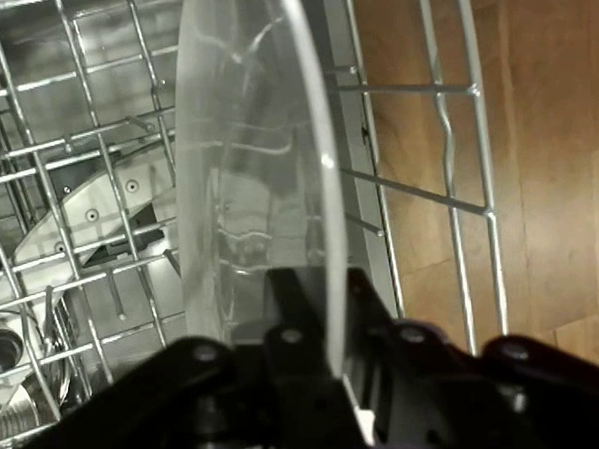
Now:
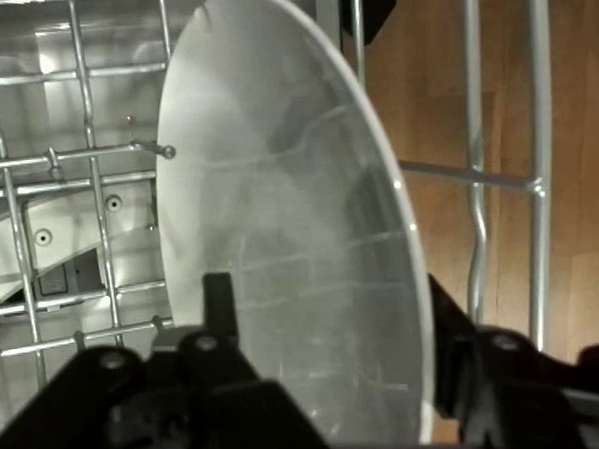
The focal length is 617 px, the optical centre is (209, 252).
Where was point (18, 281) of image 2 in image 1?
[117, 218]
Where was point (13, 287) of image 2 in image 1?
[113, 224]
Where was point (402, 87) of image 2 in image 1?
[408, 14]
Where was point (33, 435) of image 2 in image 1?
on the gripper
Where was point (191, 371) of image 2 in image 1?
on the gripper
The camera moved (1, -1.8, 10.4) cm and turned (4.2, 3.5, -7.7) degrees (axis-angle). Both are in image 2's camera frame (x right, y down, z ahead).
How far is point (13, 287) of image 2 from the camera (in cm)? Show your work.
In image 1: (113, 224)
Lens distortion: small
Without the rotation = (113, 224) rotated by (-4.2, -3.5, 7.7) degrees = (76, 254)
Parallax in x = 76 - 13 = 63 px
Pixels from centre = 76 - 209 = -133 px
Depth = (focal length * move right - pixels from centre * move ahead) / parallax = (617 * 1 - (-133) * 10.4) / 63 = (617 - (-1383.2)) / 63 = 2000.2 / 63 = 31.7 cm
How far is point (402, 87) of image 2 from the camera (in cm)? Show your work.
In image 1: (408, 14)
Lens distortion: small
Without the rotation = (408, 14) rotated by (-4.2, -3.5, 7.7) degrees = (389, 93)
Parallax in x = 389 - 402 = -13 px
Pixels from centre = 389 - 209 = 180 px
Depth = (focal length * move right - pixels from centre * move ahead) / parallax = (617 * 1 - 180 * 10.4) / (-13) = (617 - 1872) / (-13) = -1255 / (-13) = 96.5 cm
